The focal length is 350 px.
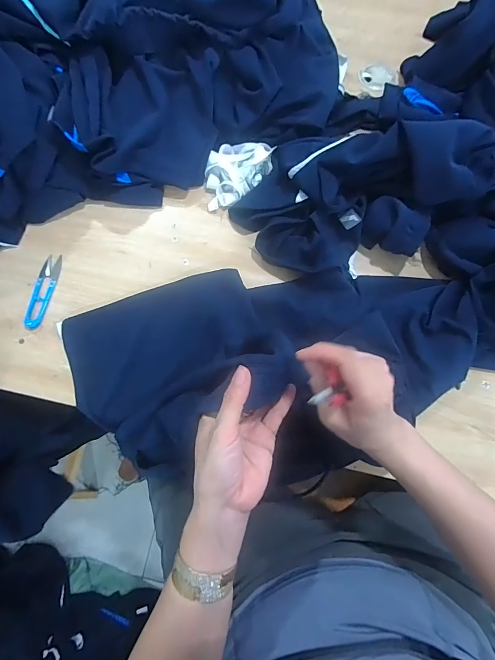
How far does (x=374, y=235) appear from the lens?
1.752 feet

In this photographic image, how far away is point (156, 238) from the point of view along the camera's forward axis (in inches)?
22.19

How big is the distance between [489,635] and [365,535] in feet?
0.48

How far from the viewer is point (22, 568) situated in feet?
3.42

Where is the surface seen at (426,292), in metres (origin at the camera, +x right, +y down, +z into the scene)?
(0.260, -0.055, 0.511)

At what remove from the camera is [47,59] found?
50.3cm

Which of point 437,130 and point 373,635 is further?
point 437,130

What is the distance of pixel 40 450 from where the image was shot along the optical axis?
0.57 m

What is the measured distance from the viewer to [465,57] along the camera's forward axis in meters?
0.54

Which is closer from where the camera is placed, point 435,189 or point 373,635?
point 373,635

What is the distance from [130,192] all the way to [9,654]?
1.24 meters

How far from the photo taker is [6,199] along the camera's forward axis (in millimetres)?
525

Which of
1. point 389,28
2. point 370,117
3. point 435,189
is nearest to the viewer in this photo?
point 435,189

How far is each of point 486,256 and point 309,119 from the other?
0.33m

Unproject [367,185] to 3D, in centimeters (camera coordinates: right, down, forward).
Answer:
(17.3, -21.0, 51.0)

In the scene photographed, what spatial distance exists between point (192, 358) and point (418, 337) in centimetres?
31.3

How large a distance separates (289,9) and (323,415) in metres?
0.67

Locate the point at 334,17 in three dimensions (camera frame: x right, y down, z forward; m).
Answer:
(0.175, -0.630, 0.708)

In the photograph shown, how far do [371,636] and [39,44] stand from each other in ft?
2.66

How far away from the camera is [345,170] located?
497 mm

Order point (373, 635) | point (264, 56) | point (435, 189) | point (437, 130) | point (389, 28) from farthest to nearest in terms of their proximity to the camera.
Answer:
point (389, 28) → point (264, 56) → point (435, 189) → point (437, 130) → point (373, 635)

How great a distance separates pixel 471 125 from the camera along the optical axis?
0.45 meters

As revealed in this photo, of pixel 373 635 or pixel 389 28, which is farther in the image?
pixel 389 28
